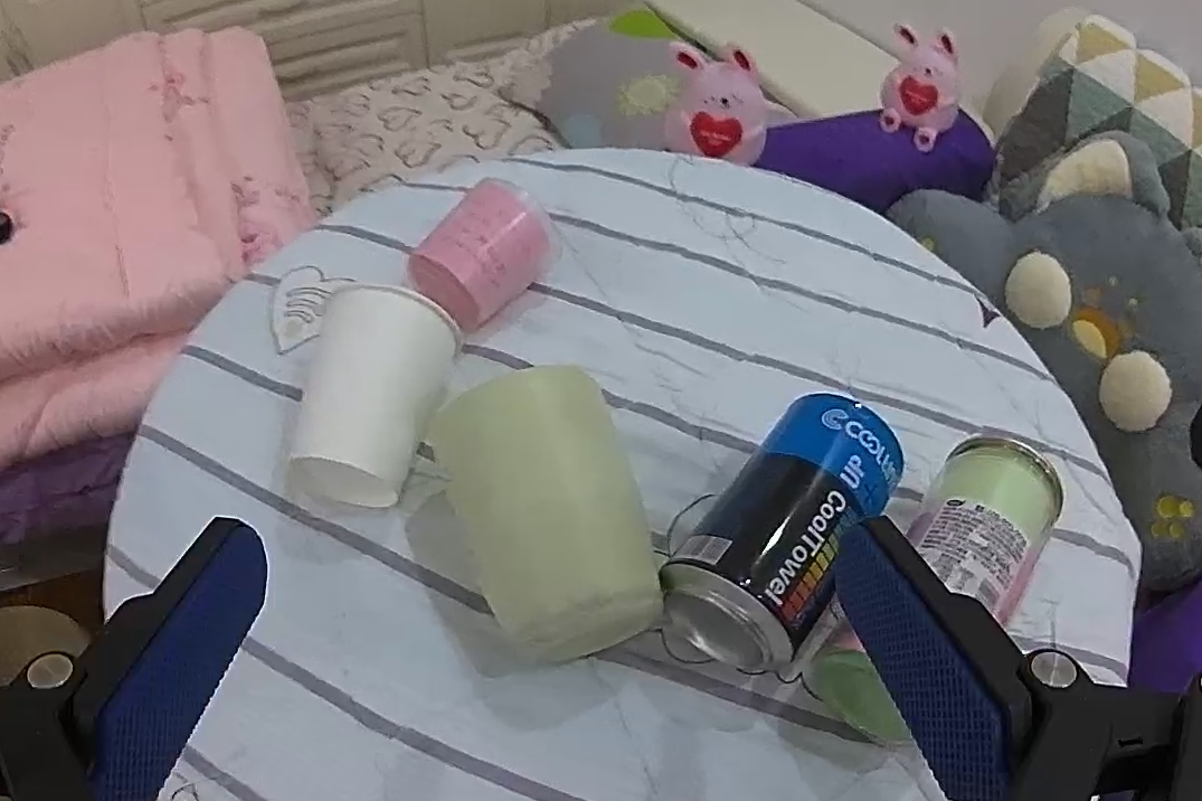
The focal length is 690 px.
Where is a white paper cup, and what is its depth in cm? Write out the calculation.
Position in the image: (384, 358)
Edges: (335, 502), (406, 288)
Size in the image = √((406 − 335)² + (502 − 288)²) = 225 px
Actual size ≈ 10.3 cm
Distance = focal length × actual size / size in the image = 690 × 10.3 / 225 = 31.6 cm
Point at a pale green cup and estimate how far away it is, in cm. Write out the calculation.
Position in the image: (546, 499)
Edges: (470, 541), (635, 483)
Size in the image = √((635 − 470)² + (541 − 483)²) = 175 px
Actual size ≈ 6.7 cm
Distance = focal length × actual size / size in the image = 690 × 6.7 / 175 = 26.4 cm
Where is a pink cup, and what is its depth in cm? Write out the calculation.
Position in the image: (495, 242)
Edges: (445, 218), (524, 290)
Size in the image = √((524 − 445)² + (290 − 218)²) = 107 px
Actual size ≈ 5.9 cm
Distance = focal length × actual size / size in the image = 690 × 5.9 / 107 = 38.0 cm
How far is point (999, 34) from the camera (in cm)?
99.5
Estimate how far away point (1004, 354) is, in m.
0.374
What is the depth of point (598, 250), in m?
0.437
